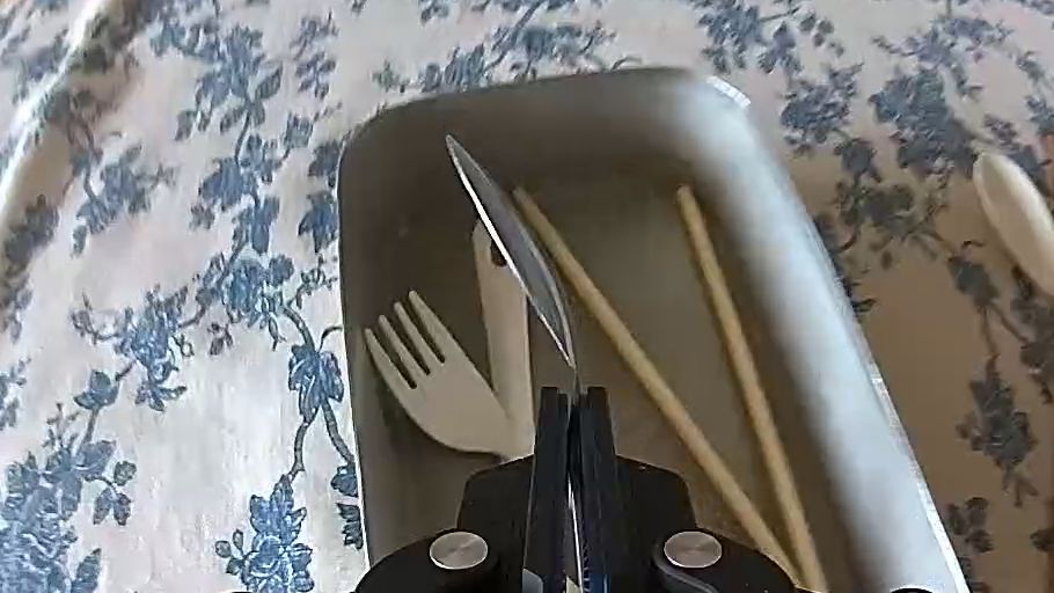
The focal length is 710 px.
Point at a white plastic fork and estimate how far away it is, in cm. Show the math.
Pixel: (423, 366)
Edges: (407, 415), (475, 364)
Apparent span = √((475 − 407)² + (415 − 364)²) = 85 px
Actual span ≈ 2.5 cm
Distance = focal length × actual span / apparent span = 710 × 2.5 / 85 = 20.9 cm
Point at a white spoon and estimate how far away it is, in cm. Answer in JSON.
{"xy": [1015, 210], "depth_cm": 25.3}
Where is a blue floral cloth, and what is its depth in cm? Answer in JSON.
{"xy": [75, 414], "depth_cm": 19.5}
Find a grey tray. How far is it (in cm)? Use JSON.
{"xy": [604, 147], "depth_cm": 23.7}
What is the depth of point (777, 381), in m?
0.209
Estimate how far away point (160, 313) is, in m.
0.219
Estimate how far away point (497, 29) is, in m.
0.311
